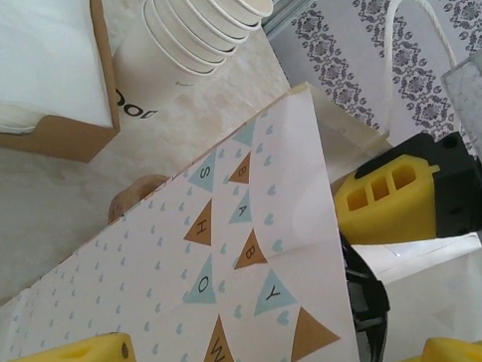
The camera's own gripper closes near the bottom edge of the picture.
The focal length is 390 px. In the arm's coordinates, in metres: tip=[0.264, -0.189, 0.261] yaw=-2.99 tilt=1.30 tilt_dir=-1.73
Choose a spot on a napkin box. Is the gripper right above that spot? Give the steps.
Napkin box: at (63, 141)
Where the gripper would land: (278, 354)
Error right in the image ≈ -0.035 m
Error up in the image ≈ 0.224 m
Image right, in the arm's axes = (cos(yaw), sin(yaw)) = (cos(-2.99), sin(-2.99)) = (-0.989, -0.151)
Image up, in the arm's axes = (-sin(yaw), cos(yaw)) = (0.151, -0.989)
Move = error right × image right + error up × image up = -0.035 × (-0.989, -0.151) + 0.224 × (0.151, -0.989) = (0.068, -0.216) m
Target = tip + move = (0.264, -0.189) + (0.068, -0.216) = (0.332, -0.405) m
Distance to move = √(0.068² + (-0.216)²) = 0.226 m
Lined up (within 0.02 m)? 0.226 ≥ 0.02, so no
